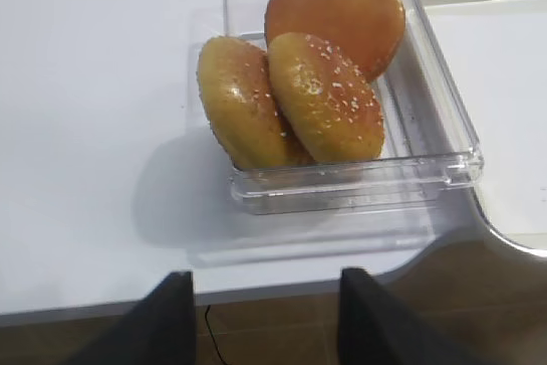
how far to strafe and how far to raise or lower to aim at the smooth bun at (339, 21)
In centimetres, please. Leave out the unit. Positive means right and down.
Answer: 5.6, -6.6
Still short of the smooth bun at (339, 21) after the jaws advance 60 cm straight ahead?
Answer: no
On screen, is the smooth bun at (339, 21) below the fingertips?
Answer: no
